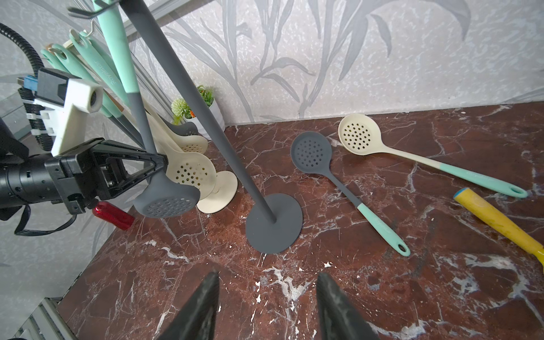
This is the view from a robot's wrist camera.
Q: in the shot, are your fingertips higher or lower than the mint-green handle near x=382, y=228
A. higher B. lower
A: B.
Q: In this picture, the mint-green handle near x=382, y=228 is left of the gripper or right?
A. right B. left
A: A.
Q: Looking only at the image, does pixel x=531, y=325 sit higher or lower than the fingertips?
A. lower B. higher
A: A.
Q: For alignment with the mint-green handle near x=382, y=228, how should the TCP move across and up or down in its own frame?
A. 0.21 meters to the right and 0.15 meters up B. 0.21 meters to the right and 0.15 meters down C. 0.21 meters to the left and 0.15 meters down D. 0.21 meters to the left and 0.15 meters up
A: B.
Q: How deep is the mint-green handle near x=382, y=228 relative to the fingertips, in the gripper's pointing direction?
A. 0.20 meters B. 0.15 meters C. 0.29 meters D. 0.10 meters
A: A.
